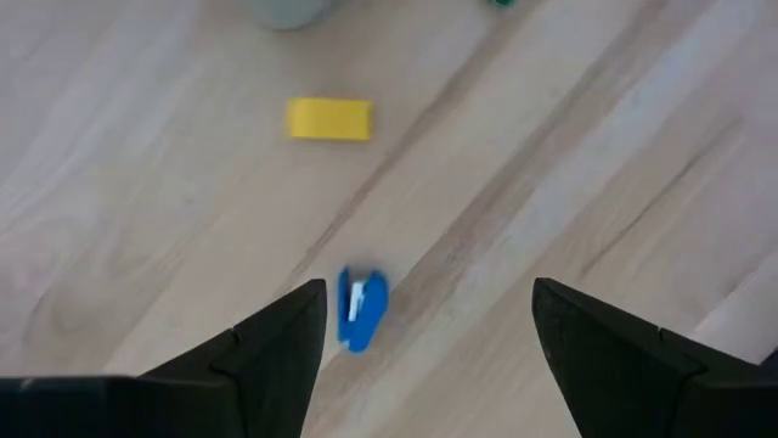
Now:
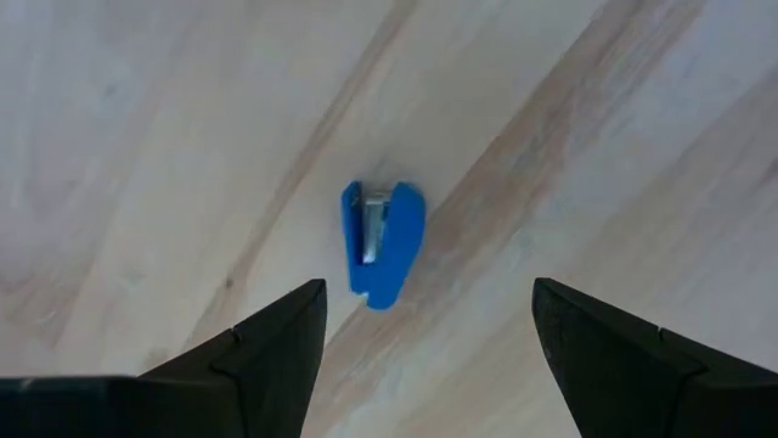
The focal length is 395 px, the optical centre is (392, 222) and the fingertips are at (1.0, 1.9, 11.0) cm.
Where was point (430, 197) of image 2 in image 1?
[391, 280]
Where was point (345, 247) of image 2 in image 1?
[337, 308]
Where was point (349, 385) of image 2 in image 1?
[328, 412]
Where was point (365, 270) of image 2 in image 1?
[348, 325]
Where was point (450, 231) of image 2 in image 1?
[404, 301]
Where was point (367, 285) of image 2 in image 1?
[349, 335]
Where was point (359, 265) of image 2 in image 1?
[345, 322]
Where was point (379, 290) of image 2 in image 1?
[357, 338]
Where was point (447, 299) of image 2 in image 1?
[400, 349]
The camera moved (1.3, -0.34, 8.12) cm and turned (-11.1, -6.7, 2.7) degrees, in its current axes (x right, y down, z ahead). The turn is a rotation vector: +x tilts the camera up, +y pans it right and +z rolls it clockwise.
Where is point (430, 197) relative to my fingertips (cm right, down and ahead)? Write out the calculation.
In image 1: (391, 280)
Lens distortion: small
With the camera's turn undone = (391, 280) rotated by (11.1, 6.7, -2.7) degrees = (438, 202)
Parallax in x = 438 - 430 = 8 px, too small to triangulate
Depth by eye ≈ 13.6 cm
Right of the camera = (x - centre x) × depth / focal length = (430 - 392) × 13.6 / 395 = 1.3 cm
Down from the camera = (y - centre y) × depth / focal length = (197 - 222) × 13.6 / 395 = -0.9 cm
From the fingertips = (right, down, depth) - fingertips = (1.3, -0.9, 13.6) - (1.0, 1.9, 11.0) = (0.3, -2.8, 2.6) cm
Is that point where the fingertips would close? no
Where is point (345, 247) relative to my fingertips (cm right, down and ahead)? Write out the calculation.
In image 1: (337, 308)
Lens distortion: small
With the camera's turn undone = (337, 308) rotated by (11.1, 6.7, -2.7) degrees = (387, 231)
Parallax in x = 387 - 345 = 42 px
Pixels from centre = 387 - 392 = -5 px
Depth = (focal length × move right - pixels from centre × move ahead) / parallax = (395 × 1.3 - (-5) × 8.12) / 42 = (513.5 - (-40.6)) / 42 = 554.1 / 42 = 13.2 cm
Right of the camera = (x - centre x) × depth / focal length = (345 - 392) × 13.2 / 395 = -1.6 cm
Down from the camera = (y - centre y) × depth / focal length = (247 - 222) × 13.2 / 395 = 0.8 cm
From the fingertips = (right, down, depth) - fingertips = (-1.6, 0.8, 13.2) - (1.0, 1.9, 11.0) = (-2.6, -1.1, 2.2) cm
Is that point where the fingertips would close? no
